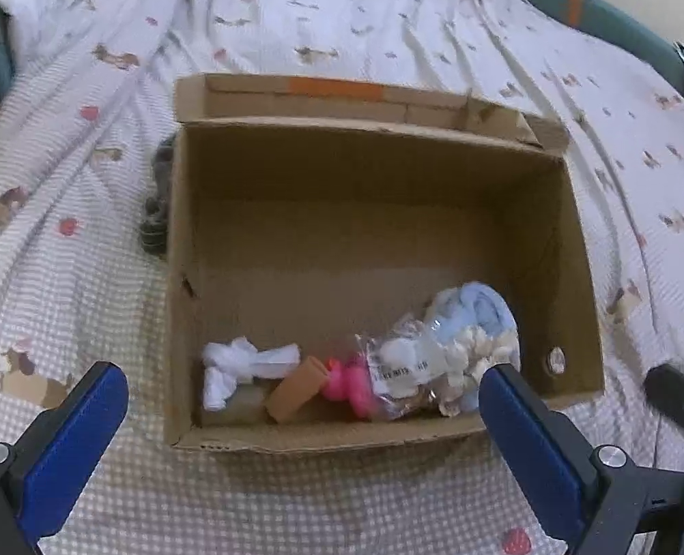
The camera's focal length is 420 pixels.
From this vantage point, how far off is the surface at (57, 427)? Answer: 0.071 m.
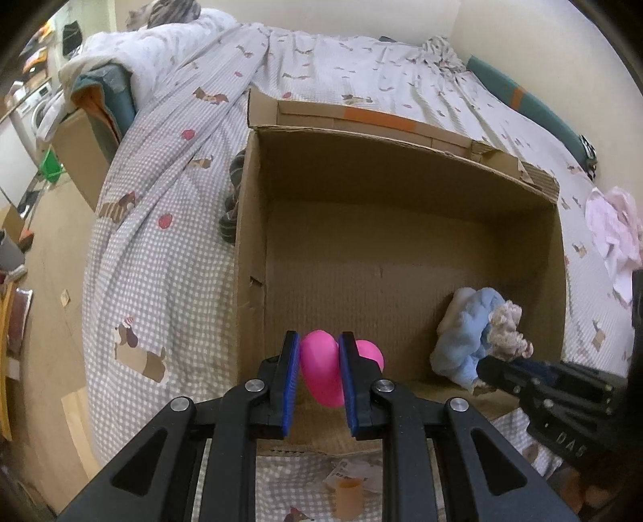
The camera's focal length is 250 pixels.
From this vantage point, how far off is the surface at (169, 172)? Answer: 0.293 m.
